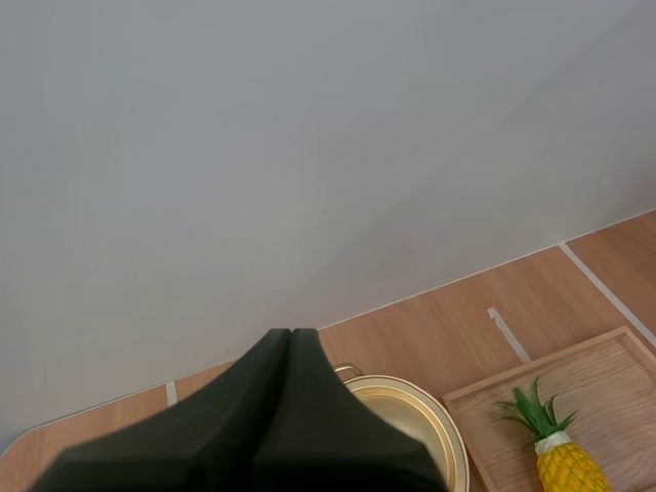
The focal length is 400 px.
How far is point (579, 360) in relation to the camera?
1.638ft

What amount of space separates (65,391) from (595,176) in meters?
0.70

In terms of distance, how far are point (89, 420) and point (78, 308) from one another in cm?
24.3

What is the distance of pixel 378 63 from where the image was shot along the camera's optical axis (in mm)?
278

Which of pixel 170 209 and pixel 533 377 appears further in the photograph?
pixel 533 377

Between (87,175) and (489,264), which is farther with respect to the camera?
(489,264)

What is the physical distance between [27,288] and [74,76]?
200 mm

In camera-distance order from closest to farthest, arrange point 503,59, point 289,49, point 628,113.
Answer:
point 289,49, point 503,59, point 628,113

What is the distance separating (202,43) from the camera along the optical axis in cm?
22.9

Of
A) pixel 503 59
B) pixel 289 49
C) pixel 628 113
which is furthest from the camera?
pixel 628 113

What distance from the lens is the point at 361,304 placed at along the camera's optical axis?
1.804 feet

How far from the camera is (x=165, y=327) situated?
434mm

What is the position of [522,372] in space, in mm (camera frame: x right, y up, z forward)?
(229, -157, 485)

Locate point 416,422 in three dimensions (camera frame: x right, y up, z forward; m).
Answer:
(0.085, -0.186, 0.414)

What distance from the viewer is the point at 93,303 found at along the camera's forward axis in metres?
0.37

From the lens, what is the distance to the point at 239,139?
11.32 inches

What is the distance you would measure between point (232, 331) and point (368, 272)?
0.597 feet

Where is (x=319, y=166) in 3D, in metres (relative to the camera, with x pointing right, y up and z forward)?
(-0.013, 0.065, 0.333)

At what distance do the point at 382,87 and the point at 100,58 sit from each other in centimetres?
18.2

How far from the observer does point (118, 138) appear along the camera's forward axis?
0.841 feet

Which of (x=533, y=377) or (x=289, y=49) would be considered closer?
(x=289, y=49)

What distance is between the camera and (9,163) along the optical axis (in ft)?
0.80

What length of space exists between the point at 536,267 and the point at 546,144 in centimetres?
24.8
